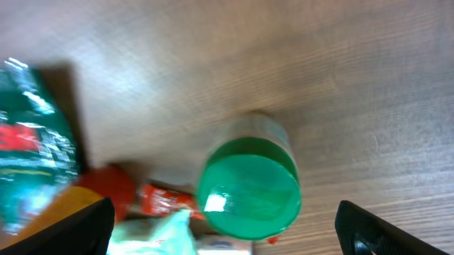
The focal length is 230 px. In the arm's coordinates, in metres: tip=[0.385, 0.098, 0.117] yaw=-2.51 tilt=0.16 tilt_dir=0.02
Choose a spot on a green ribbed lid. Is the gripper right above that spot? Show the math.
Green ribbed lid: pixel (248, 195)
Spot straight below the gripper: (235, 161)
Error right in the image ≈ 0.009 m
Error up in the image ≈ -0.021 m
Image right, in the arm's axes = (cos(yaw), sin(yaw)) = (cos(-2.51), sin(-2.51)) = (-0.807, -0.590)
Image up, in the arm's axes = (-sin(yaw), cos(yaw)) = (0.590, -0.807)
Move = error right × image right + error up × image up = 0.009 × (-0.807, -0.590) + (-0.021) × (0.590, -0.807) = (-0.020, 0.012) m
New position = tip + move = (0.385, 0.098) + (-0.020, 0.012) = (0.365, 0.110) m
Distance to move = √((-0.020)² + 0.012²) = 0.023 m
Lined up (within 0.02 m)? 0.023 ≥ 0.02, so no
